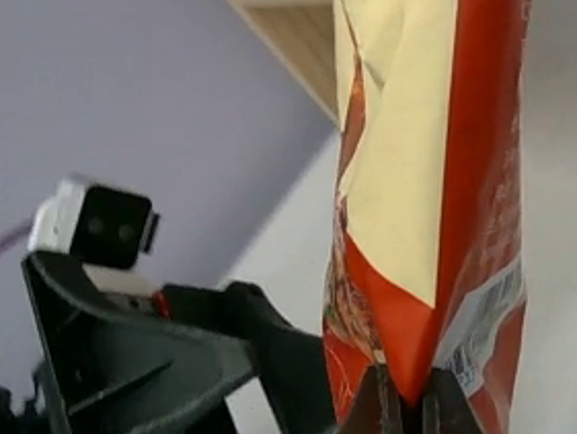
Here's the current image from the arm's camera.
Q1. Tell me the distance between the camera and the raised cream bag at 426,91.
[a] 8 centimeters [b] 16 centimeters [c] 11 centimeters
A1. [c]

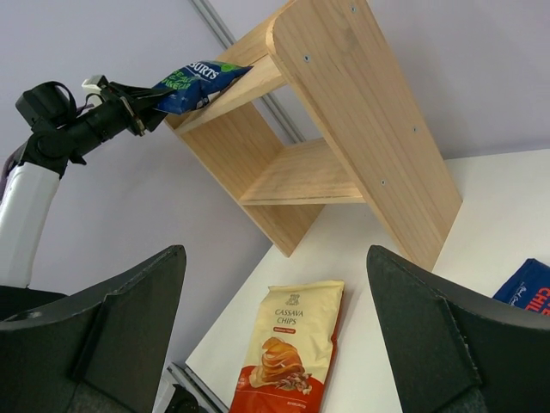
Q2. Tell me the distance between the camera and point 91,351.
[a] 8 centimeters [b] 5 centimeters [c] 3 centimeters [d] 2 centimeters
A2. [a]

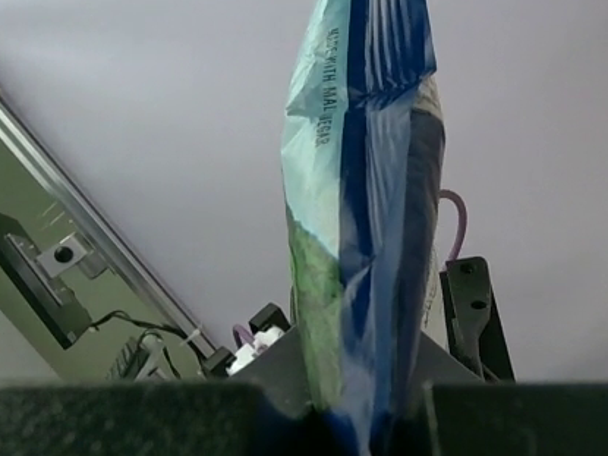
Q3. Tell me the distance between the camera and the bag at 364,175.
[a] 7 centimeters [b] 2 centimeters [c] 4 centimeters [d] 5 centimeters
A3. [a]

